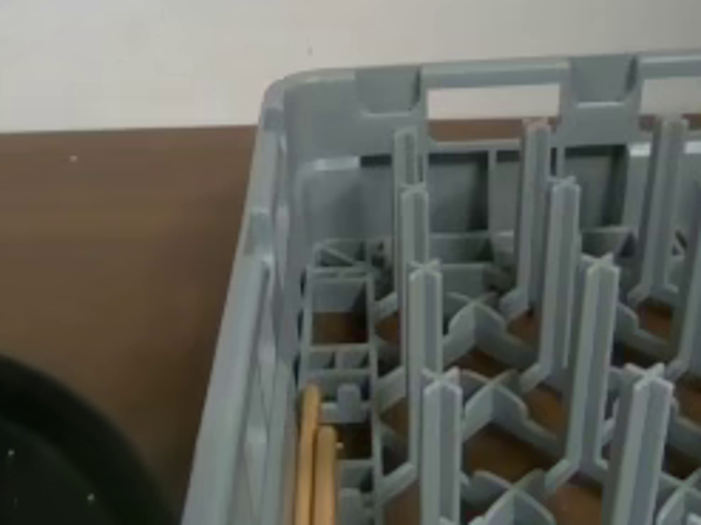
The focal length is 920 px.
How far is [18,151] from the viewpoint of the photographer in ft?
2.010

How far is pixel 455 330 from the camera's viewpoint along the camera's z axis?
15.19 inches

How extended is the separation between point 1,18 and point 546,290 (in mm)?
430

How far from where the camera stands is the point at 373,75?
0.422 metres

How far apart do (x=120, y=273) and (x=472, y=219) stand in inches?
7.18

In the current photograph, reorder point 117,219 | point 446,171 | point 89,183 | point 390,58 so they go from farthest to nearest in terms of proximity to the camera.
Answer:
1. point 390,58
2. point 89,183
3. point 117,219
4. point 446,171

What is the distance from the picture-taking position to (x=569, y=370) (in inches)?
12.33

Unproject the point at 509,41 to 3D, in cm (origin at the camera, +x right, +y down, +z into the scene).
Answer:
(10.1, -14.3, 59.8)

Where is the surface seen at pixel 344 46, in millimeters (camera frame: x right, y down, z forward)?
(-5, -142, 602)

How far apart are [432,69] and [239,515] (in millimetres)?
261

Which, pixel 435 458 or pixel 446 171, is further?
pixel 446 171

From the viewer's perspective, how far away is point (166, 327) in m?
0.431

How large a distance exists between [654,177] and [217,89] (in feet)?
1.025

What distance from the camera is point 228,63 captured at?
0.610m

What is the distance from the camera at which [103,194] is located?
553 mm

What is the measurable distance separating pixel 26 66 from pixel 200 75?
12.1 cm

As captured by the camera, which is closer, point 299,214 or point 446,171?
point 299,214

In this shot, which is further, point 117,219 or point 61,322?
point 117,219

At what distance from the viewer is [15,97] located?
628mm

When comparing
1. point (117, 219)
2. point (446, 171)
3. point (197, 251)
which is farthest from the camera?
point (117, 219)

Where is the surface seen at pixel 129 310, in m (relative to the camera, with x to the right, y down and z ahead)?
(-0.109, 0.023, 0.446)

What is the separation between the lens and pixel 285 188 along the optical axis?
360 millimetres

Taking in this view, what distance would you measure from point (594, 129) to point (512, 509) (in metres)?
0.201
